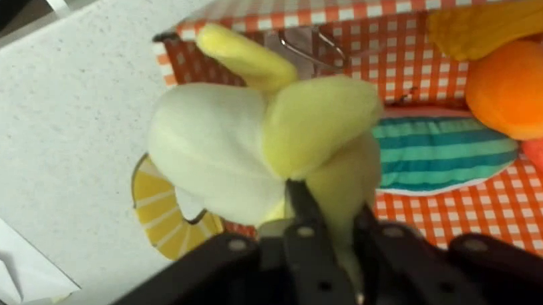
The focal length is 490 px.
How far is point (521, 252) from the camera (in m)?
0.117
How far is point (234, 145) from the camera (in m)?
0.162
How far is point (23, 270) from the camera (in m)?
0.518
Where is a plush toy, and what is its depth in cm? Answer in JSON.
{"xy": [523, 87], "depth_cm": 25.6}
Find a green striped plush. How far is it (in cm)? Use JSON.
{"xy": [443, 153], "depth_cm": 30.3}
